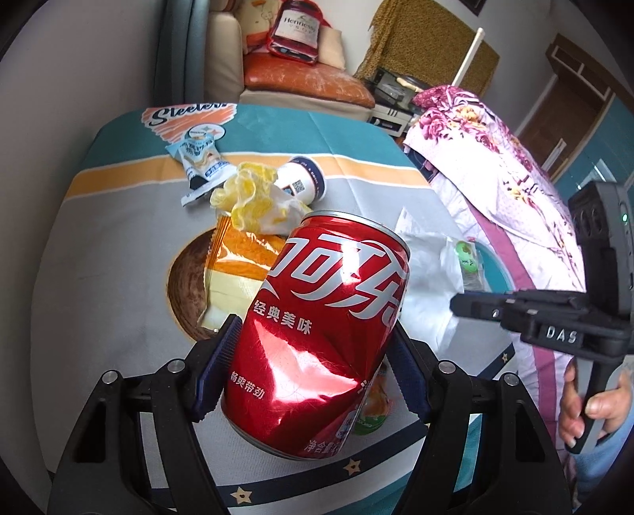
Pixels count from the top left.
Input: From where this photo was taken, how far away is the dented red cola can at (328, 317)?
Output: around 3.2 inches
Input: From this vantage point, how far off is the sofa at (309, 82)?
Output: around 33.4 inches
Input: i need the depth for the blue-white wrapper at (197, 162)
Output: around 9.3 inches
Input: What's the length of the vector from the blue-white wrapper at (197, 162) to the sofa at (309, 82)?
Output: around 35.2 inches
Input: What distance is the floral cover at (495, 158) from the camera at?
Output: around 20.9 inches
